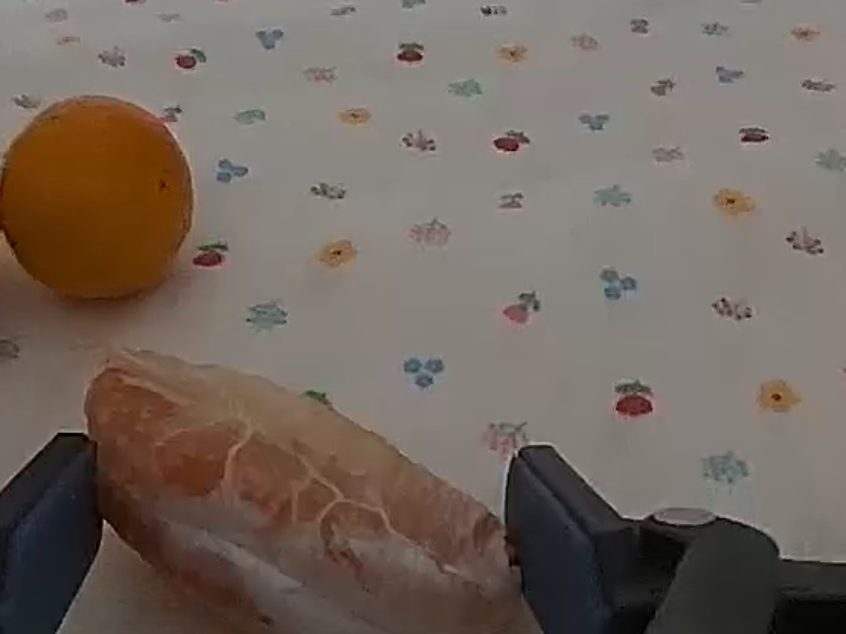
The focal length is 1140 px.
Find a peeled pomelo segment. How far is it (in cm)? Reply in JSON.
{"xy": [302, 529], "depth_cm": 11.8}
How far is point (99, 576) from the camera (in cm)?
16.7
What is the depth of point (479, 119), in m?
0.26
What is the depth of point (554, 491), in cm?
11.3
